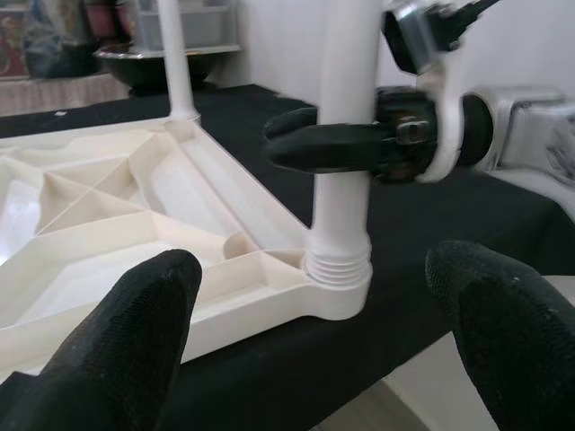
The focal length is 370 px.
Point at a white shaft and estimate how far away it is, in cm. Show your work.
Pixel: (184, 101)
Opposite edges: (164, 61), (186, 59)
Size in pixels = sqrt((186 - 164)**2 + (61 - 59)**2) = 22 px
Physical size ~ 3.8 cm
Depth = focal length * physical size / size in pixels = 370 * 3.8 / 22 = 63.9 cm
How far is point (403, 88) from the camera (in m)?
0.24
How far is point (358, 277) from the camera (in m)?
0.29
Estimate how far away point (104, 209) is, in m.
0.39
